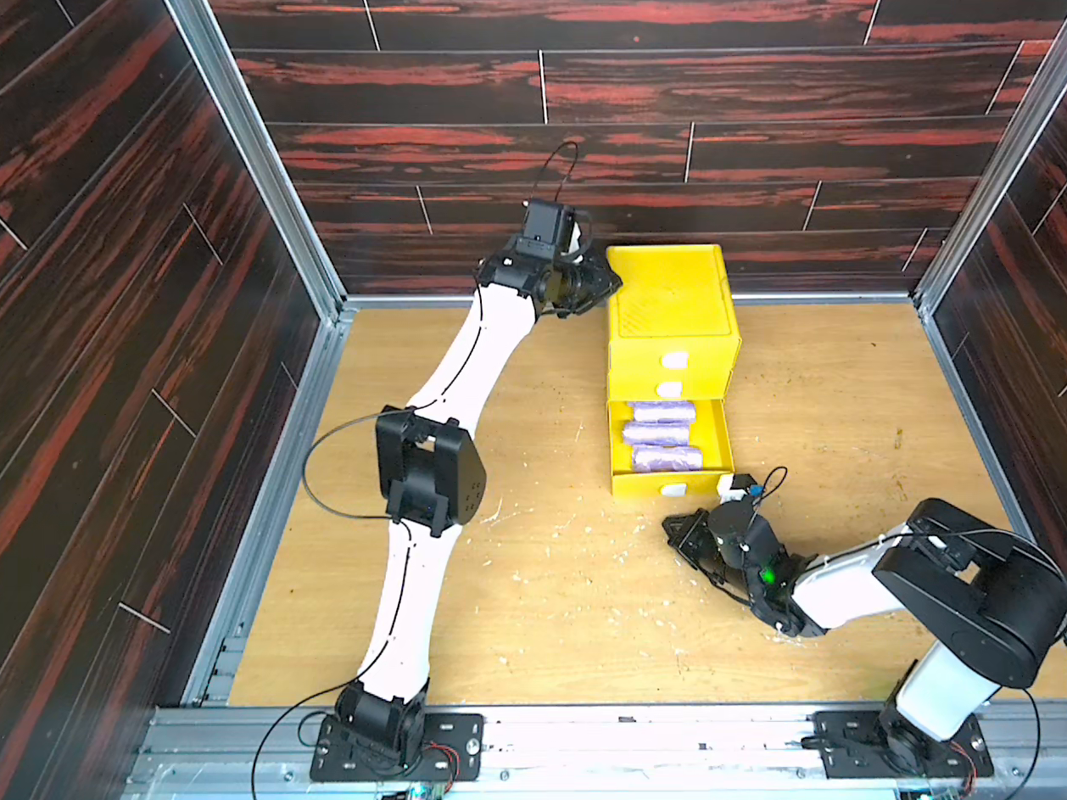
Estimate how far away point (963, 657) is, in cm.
49.0
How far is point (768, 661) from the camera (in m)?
0.820
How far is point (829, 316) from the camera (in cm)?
121.5
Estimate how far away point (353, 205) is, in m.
1.088
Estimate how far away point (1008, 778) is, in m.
0.732
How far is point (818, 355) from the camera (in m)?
1.155
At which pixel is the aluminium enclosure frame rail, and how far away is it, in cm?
(186, 760), 74.4 cm
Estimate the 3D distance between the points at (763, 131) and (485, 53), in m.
0.434
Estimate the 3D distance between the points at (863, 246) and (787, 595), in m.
0.743
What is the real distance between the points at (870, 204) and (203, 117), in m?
1.061
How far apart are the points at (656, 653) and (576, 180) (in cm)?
73.4
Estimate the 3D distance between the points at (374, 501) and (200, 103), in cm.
65.1
